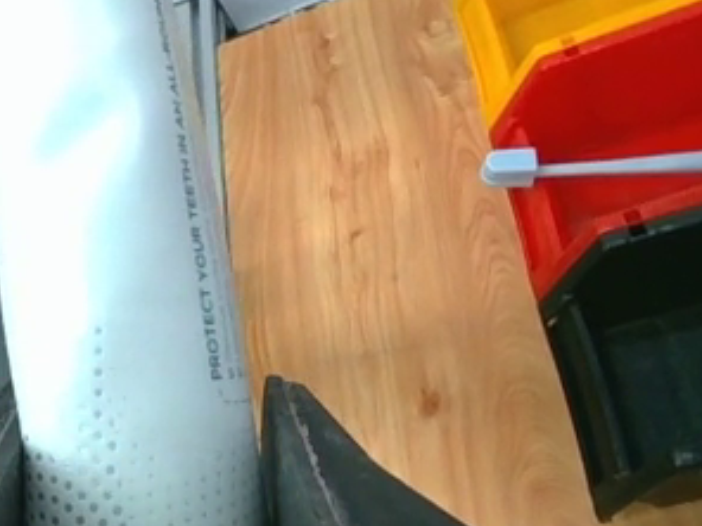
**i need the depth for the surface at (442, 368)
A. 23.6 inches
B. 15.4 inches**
A. 23.6 inches

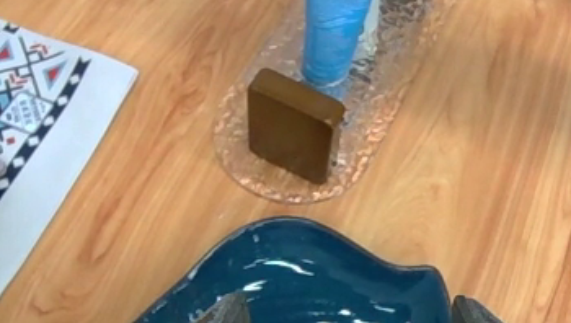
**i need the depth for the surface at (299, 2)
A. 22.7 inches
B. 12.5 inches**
A. 22.7 inches

